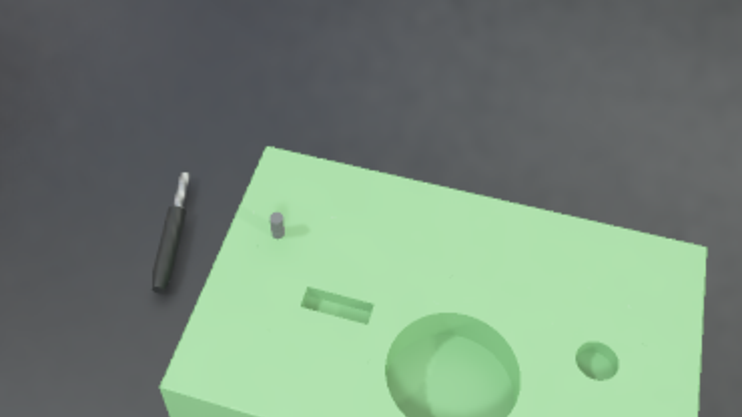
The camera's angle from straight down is 35°.
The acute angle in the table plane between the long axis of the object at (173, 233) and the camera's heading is 2°.
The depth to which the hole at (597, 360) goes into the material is 7 mm.
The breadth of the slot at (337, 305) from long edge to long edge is 7 mm.
